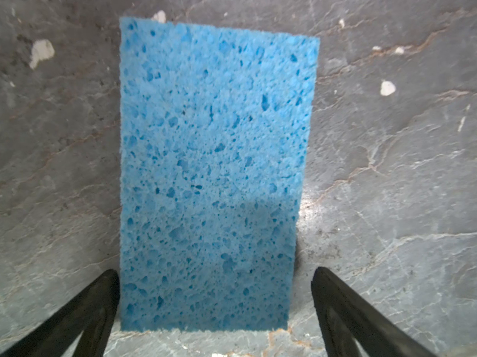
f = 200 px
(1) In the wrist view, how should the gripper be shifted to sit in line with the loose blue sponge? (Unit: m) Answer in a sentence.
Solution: The alignment correction needed for the loose blue sponge in the gripper's frame is 0.00 m left and 0.05 m up.
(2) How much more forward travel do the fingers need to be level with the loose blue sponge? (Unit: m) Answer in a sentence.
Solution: Looking down the gripper's axis, the fingertips are behind the loose blue sponge by 0.01 m.
